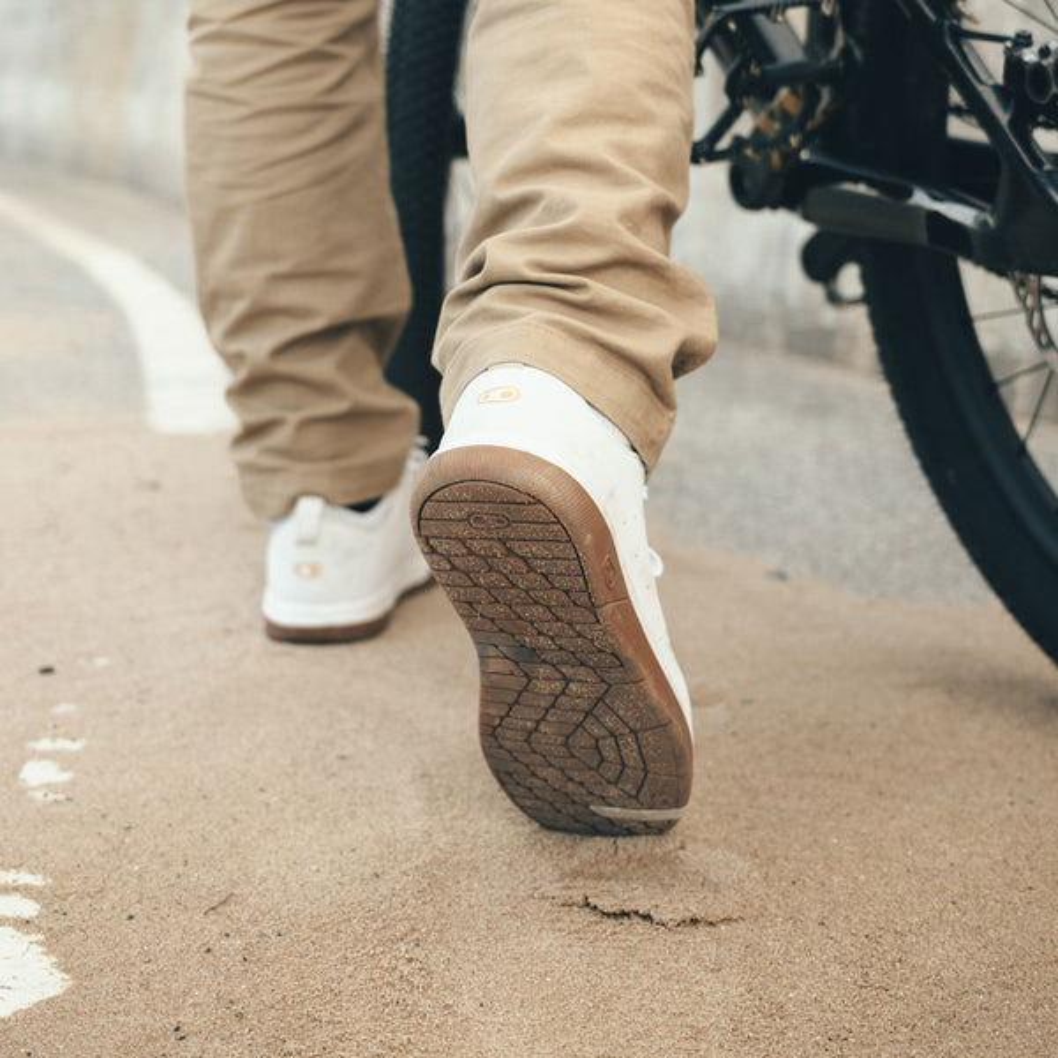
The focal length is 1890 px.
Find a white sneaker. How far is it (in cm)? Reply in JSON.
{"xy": [558, 603], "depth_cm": 102.6}
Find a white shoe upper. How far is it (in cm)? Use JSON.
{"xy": [582, 459], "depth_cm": 101.6}
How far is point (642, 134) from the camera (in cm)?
108.3
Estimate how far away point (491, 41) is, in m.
1.131
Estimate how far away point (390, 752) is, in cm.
133.7
